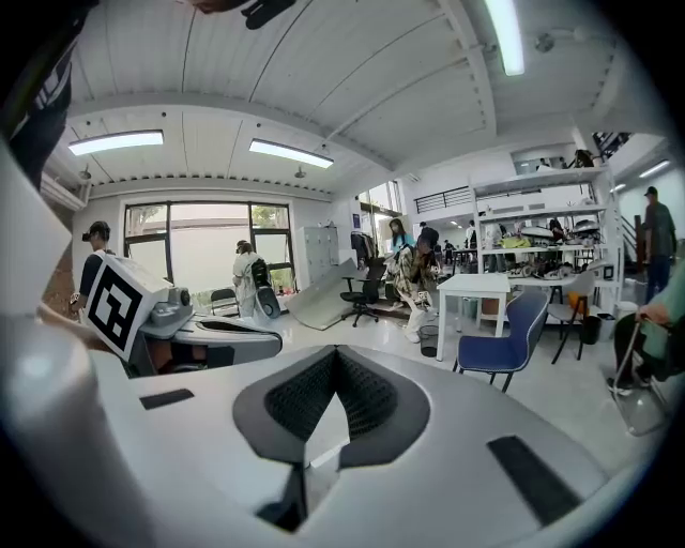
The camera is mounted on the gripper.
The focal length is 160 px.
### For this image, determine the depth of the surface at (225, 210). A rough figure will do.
roughly 116 in

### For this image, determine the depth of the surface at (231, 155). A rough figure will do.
roughly 77 in

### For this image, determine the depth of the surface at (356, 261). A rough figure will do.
roughly 163 in

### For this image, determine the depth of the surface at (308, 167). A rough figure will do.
roughly 110 in

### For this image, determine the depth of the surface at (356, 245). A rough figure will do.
roughly 172 in

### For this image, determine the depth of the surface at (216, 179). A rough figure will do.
roughly 96 in

